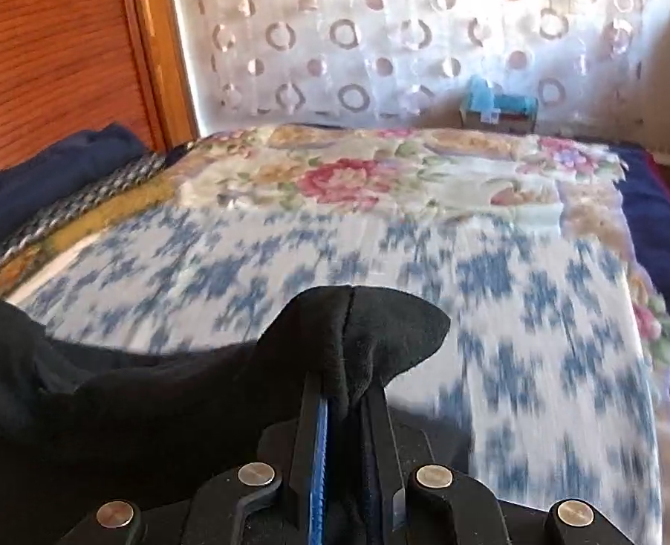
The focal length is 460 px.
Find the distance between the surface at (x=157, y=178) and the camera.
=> 52.1 centimeters.
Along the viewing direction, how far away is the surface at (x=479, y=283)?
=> 33.6 centimeters.
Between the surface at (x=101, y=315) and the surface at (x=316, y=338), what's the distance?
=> 31.9 centimeters.
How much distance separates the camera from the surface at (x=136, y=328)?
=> 34.4 centimeters.
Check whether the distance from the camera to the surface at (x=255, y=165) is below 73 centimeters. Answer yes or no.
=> No.
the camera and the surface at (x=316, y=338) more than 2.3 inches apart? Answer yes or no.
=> Yes.
